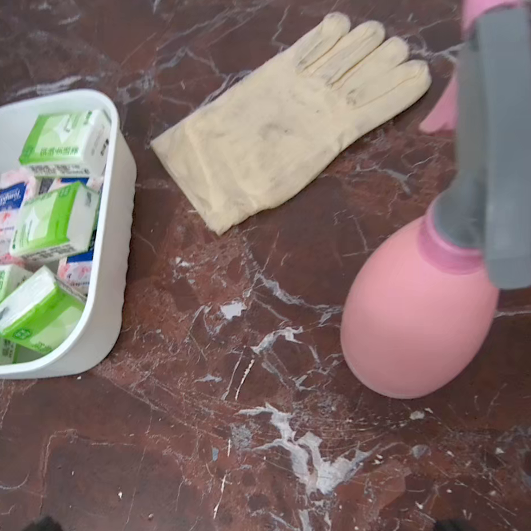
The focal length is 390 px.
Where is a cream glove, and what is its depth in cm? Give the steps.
Position in the image: (245, 152)
Endpoints: (186, 194), (401, 40)
Size in pixels = sqrt((401 - 186)**2 + (194 - 40)**2) = 264 px
Actual size ~ 24.9 cm
Distance = focal length * actual size / size in pixels = 390 * 24.9 / 264 = 36.8 cm
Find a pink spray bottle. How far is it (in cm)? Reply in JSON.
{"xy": [432, 278], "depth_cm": 16.7}
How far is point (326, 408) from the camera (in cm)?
28.3
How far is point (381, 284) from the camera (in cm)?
19.5
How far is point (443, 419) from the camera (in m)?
0.27
